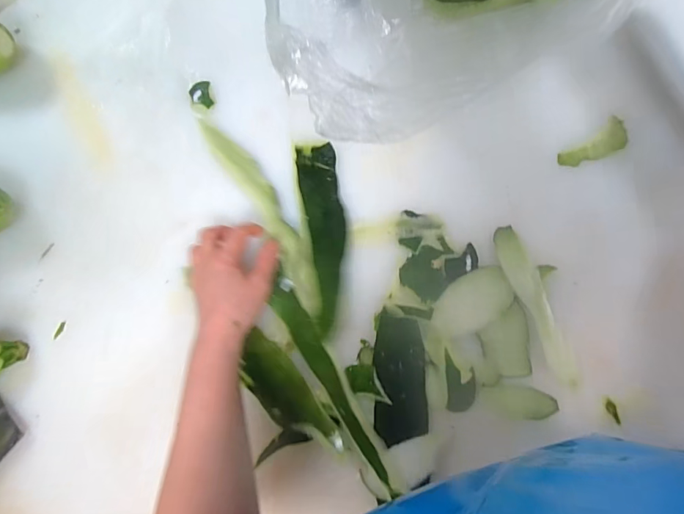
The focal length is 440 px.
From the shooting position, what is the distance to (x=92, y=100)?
508 millimetres

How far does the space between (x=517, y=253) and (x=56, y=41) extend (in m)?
0.565

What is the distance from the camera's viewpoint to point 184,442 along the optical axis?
14.28 inches

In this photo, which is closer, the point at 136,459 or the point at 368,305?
the point at 368,305

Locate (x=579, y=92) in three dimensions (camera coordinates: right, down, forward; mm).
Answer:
(227, -157, 420)

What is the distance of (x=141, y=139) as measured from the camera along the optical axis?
0.504 meters

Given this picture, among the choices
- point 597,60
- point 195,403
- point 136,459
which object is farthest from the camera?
point 136,459

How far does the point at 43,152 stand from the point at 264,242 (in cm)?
28.8

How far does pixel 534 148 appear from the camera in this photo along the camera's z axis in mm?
434

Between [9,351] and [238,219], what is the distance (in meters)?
0.290

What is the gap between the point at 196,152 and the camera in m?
0.499

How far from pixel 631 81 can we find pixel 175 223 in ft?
1.592

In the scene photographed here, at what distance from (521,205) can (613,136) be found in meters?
0.107

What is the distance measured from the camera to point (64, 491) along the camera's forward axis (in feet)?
1.666

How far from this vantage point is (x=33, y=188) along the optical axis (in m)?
0.512

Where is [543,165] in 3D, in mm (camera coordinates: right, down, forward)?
(199, -90, 435)

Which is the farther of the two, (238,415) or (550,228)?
(550,228)

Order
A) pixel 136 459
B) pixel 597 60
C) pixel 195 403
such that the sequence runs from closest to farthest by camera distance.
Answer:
pixel 195 403, pixel 597 60, pixel 136 459

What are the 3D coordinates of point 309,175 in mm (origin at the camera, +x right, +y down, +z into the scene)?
(-34, -86, 468)

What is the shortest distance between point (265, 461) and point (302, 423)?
54mm

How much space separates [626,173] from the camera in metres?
0.426

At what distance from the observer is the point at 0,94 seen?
508 millimetres

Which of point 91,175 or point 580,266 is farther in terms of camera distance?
point 91,175
